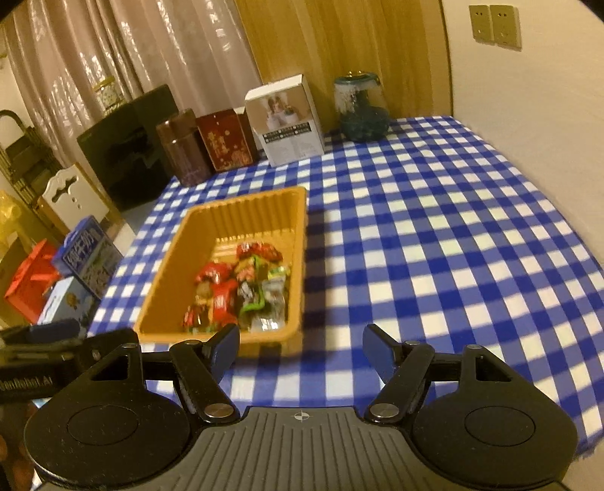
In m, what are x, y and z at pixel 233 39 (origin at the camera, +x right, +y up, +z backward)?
(-0.361, 1.183, -1.130)

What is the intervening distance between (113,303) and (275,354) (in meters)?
0.359

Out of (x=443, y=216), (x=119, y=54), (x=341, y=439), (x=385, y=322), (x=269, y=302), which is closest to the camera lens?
(x=341, y=439)

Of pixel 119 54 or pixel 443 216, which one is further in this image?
pixel 119 54

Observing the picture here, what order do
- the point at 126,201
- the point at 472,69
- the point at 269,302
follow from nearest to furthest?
the point at 269,302
the point at 472,69
the point at 126,201

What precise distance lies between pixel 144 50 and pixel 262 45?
1200 millimetres

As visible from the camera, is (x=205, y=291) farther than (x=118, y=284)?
No

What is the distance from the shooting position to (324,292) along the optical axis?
361mm

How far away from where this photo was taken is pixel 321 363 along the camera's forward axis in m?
0.294

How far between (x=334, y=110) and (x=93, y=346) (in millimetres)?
750

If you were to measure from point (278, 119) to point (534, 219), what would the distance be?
1.801ft

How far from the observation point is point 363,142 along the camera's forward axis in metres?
0.633

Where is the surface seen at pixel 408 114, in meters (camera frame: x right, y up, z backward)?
(0.305, 0.416, -0.679)

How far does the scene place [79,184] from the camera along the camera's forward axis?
117.5 cm

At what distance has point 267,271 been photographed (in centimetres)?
40.8

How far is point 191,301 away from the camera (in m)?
0.405

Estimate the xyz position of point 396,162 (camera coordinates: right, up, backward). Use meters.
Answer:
(0.198, 0.206, -0.540)

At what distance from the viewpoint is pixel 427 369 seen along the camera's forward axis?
0.239 feet

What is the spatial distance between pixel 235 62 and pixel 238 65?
24 millimetres

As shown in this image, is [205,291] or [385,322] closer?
[385,322]

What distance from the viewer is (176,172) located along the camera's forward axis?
0.689 meters

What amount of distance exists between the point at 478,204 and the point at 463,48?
44.5 centimetres

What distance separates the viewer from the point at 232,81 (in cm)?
133.6
